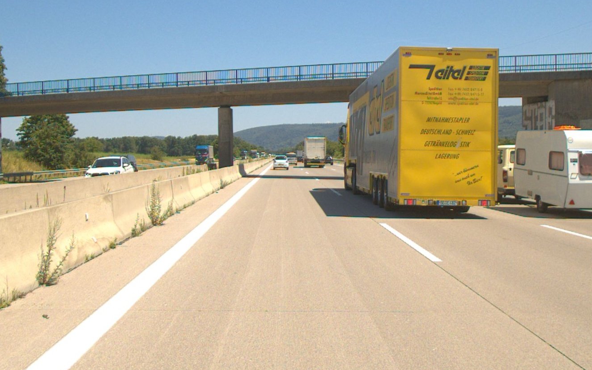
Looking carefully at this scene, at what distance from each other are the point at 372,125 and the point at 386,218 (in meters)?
6.55

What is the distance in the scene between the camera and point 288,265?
33.1ft

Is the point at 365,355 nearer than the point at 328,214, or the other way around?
the point at 365,355

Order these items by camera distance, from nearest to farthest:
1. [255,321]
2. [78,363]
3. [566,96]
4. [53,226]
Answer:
[78,363]
[255,321]
[53,226]
[566,96]

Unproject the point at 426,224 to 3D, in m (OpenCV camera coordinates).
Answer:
(2.93, 0.84, 16.30)

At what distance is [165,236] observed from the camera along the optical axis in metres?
13.6

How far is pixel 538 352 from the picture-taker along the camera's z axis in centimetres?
569

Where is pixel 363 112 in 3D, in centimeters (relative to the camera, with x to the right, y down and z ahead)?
(245, -248, 2603)

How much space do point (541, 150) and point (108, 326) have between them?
16.6m

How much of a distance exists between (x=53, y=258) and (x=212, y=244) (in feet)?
12.0

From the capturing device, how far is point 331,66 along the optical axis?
159 ft

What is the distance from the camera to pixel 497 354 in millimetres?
5732

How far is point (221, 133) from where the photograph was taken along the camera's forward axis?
53.2 m

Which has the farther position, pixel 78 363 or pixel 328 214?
pixel 328 214

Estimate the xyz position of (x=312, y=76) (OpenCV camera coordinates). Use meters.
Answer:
(1.13, -7.04, 49.01)

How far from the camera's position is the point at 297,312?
23.2 feet

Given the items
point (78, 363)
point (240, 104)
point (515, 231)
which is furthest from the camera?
point (240, 104)

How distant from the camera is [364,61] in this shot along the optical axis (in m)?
47.7

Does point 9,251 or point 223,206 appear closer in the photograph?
point 9,251

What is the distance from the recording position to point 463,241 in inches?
514

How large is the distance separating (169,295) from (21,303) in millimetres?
1491

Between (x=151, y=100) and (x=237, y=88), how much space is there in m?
8.00

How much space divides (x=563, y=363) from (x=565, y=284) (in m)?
3.53
